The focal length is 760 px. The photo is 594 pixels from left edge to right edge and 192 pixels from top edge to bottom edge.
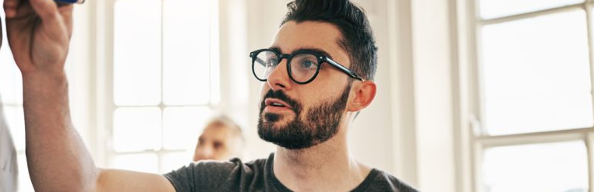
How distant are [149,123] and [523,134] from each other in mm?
1423

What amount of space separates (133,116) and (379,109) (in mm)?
1022

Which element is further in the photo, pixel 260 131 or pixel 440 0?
pixel 440 0

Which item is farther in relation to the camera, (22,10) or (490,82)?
(490,82)

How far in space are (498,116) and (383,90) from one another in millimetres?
391

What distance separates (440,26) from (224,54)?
2.90 feet

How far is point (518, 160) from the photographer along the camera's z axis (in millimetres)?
2495

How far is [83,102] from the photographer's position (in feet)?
9.19

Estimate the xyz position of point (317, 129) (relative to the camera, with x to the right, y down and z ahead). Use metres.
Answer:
(0.04, 0.06, 1.41)

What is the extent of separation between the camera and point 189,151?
118 inches

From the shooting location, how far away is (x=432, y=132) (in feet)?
8.32

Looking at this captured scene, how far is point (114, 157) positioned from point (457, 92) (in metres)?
1.34

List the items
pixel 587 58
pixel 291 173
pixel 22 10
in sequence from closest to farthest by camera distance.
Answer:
pixel 22 10 → pixel 291 173 → pixel 587 58

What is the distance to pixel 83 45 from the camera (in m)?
2.81

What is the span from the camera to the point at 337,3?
156 centimetres

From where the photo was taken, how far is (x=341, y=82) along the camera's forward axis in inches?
59.2

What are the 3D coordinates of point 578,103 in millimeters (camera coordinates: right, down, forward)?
(871, 24, 2381)

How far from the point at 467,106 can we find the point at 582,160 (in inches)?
16.2

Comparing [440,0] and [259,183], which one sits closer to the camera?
[259,183]

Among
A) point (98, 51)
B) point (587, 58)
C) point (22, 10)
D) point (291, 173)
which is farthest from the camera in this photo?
point (98, 51)

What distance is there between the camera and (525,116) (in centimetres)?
250

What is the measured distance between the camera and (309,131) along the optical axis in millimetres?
1394

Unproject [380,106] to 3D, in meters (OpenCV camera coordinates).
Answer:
(0.28, 0.04, 2.57)
